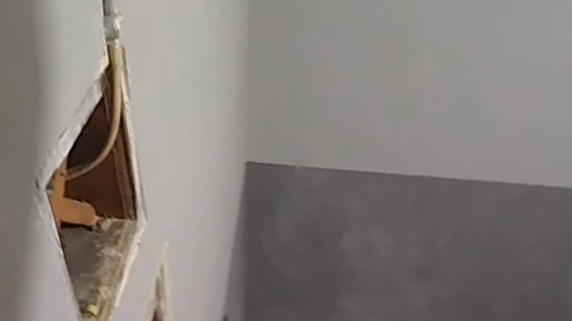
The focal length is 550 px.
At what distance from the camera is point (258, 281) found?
105.26 inches

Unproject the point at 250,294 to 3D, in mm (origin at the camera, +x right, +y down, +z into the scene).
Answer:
(-181, 677, 2705)

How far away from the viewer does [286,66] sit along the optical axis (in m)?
2.317

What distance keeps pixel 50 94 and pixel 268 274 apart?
2430 millimetres

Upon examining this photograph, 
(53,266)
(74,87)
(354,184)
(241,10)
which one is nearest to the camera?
(53,266)

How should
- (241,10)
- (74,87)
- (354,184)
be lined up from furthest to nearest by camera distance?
(354,184) > (241,10) > (74,87)

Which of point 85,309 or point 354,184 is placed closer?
point 85,309

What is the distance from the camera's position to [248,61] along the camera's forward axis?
210.4 cm

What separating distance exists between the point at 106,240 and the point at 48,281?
0.194 meters

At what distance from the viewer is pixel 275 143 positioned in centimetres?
239.4

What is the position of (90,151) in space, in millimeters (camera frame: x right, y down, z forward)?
(-173, -8, 476)

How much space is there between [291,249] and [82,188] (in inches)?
85.28

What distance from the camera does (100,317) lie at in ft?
1.499

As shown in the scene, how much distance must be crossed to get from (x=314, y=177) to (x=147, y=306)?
189.7 centimetres

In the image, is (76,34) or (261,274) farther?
(261,274)

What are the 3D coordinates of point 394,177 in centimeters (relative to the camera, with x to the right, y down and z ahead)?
(48.0, 7.8, 246.4)

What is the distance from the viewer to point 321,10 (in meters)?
2.281

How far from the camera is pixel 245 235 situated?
254.2cm

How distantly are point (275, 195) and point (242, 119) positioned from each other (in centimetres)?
43.2

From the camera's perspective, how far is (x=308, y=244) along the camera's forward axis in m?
2.679

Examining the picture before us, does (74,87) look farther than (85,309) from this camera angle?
No

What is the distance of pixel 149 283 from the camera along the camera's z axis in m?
0.644

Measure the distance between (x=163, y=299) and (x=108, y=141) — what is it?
29.3 centimetres
